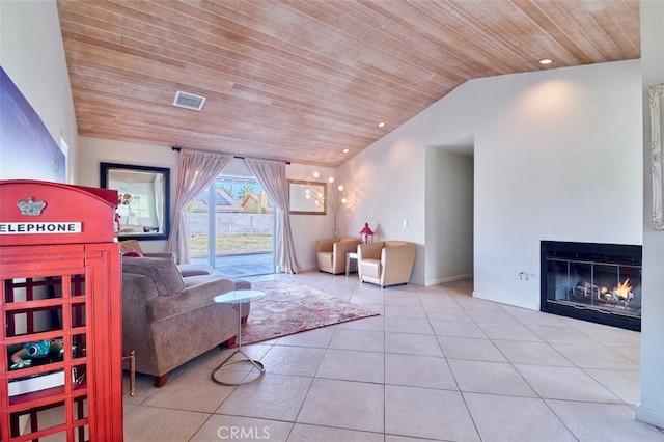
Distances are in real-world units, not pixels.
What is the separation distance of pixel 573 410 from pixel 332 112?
4.44 meters

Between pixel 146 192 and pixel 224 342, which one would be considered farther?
pixel 146 192

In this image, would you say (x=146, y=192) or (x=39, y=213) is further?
(x=146, y=192)

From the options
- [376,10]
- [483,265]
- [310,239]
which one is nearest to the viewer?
[376,10]

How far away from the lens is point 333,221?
7457 mm

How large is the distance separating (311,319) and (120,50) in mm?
3499

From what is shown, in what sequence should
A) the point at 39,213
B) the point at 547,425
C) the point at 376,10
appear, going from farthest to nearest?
the point at 376,10, the point at 547,425, the point at 39,213

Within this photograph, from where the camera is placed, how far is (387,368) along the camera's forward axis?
96.3 inches

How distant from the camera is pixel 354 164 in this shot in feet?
22.6

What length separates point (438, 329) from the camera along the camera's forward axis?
10.9 feet

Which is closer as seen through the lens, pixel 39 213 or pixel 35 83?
pixel 39 213

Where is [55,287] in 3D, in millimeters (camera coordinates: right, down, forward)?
(-2132, 516, 2355)

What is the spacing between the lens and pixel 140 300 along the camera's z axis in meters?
2.13

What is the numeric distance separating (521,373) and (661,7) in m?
2.54

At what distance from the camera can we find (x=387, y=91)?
14.8 feet

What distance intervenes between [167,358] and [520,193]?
4.47m

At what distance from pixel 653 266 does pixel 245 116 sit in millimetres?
4653

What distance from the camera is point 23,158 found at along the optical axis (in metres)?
1.62

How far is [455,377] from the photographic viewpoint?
233cm

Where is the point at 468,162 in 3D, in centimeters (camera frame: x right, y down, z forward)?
(273, -117, 612)

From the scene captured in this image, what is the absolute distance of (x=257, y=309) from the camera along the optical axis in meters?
3.99

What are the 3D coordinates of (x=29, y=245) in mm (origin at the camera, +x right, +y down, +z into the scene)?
(-919, 74, 928)

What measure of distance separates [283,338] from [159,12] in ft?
10.6
